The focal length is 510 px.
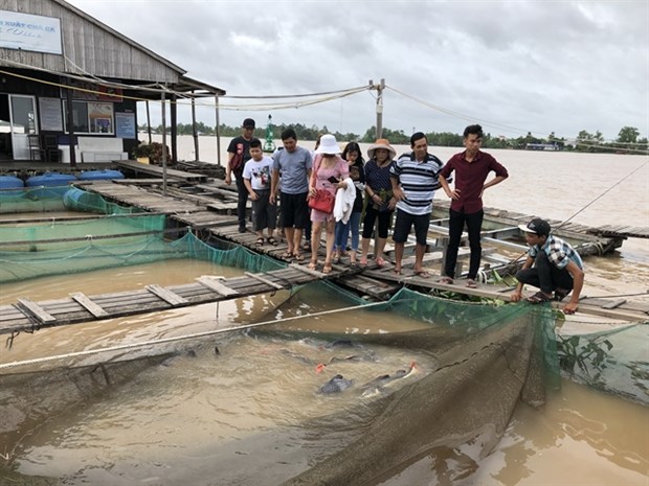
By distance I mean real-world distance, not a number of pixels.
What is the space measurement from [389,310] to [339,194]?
1.40 meters

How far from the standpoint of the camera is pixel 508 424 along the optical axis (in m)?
3.55

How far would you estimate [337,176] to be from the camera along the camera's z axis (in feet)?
18.1

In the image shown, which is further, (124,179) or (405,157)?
(124,179)

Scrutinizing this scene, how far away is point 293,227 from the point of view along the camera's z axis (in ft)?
21.5

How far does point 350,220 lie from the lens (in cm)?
627

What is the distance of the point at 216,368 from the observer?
455 cm

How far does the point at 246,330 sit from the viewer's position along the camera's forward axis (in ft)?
16.7

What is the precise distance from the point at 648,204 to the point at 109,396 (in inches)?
810

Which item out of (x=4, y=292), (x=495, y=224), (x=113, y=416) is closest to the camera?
(x=113, y=416)

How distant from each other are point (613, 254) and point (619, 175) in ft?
94.4

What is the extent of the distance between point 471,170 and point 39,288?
5547 mm

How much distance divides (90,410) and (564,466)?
3.37 meters

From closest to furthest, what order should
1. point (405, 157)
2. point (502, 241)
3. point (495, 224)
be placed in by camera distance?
point (405, 157) → point (502, 241) → point (495, 224)

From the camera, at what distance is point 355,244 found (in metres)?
6.34

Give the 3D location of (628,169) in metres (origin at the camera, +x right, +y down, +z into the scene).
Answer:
(25.05, -6.04, 42.09)

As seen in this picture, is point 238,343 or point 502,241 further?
point 502,241

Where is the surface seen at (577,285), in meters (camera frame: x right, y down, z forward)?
(2.03, 0.34, 4.10)

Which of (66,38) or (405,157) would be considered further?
(66,38)

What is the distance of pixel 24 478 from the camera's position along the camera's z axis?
9.27 ft

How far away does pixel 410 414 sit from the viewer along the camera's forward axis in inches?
117

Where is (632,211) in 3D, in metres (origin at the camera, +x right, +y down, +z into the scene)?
(10.29, -1.05, 17.06)

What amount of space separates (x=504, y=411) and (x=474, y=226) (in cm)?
230
